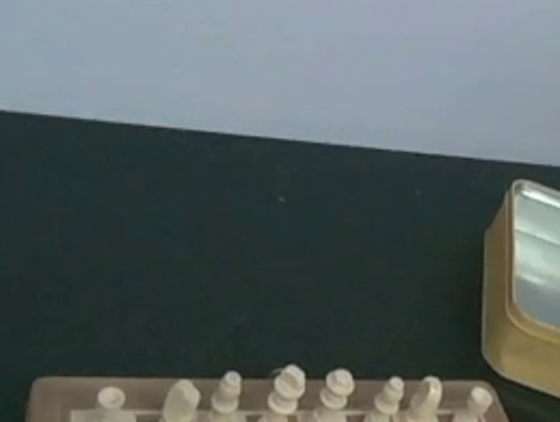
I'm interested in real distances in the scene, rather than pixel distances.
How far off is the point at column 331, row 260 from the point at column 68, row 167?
0.212m
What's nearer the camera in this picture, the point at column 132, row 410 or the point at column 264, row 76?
the point at column 132, row 410
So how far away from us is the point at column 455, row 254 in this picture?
0.710m
